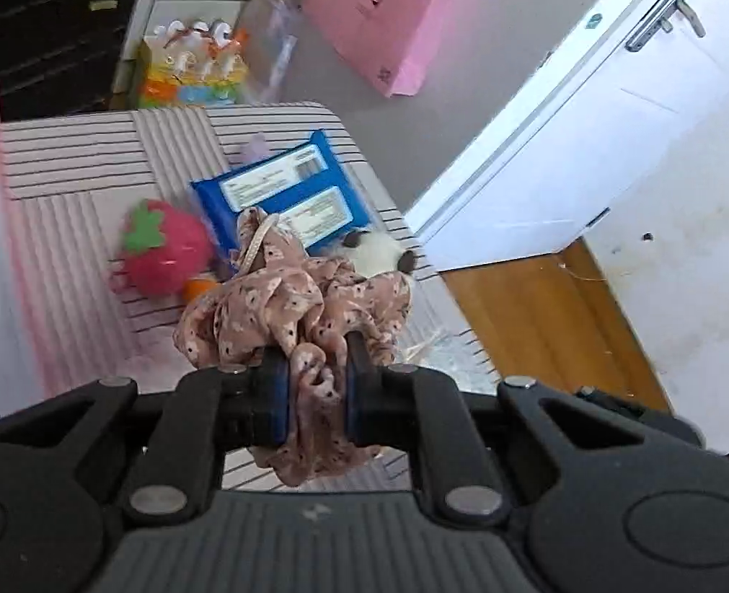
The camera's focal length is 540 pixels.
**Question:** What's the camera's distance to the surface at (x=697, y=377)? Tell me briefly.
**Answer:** Somewhere near 156.5 centimeters.

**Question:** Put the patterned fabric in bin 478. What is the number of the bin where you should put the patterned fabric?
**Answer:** It should go in bin 478.

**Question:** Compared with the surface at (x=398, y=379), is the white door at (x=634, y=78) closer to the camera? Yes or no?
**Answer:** no

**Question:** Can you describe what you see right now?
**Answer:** My gripper is around a bunched piece of patterned pink fabric, above a striped surface with a red strawberry-shaped item and a blue packet, and a white door and wooden floor are off to the right.

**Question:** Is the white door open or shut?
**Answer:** The white door looks shut.

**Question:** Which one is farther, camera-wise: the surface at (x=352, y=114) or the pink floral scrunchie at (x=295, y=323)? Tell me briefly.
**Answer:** That's the surface at (x=352, y=114).

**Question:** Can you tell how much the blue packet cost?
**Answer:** No, I can't tell what the blue packet cost from this picture.

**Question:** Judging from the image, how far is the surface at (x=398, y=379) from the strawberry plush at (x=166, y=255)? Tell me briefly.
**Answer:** Around 25.2 centimeters, point to point.

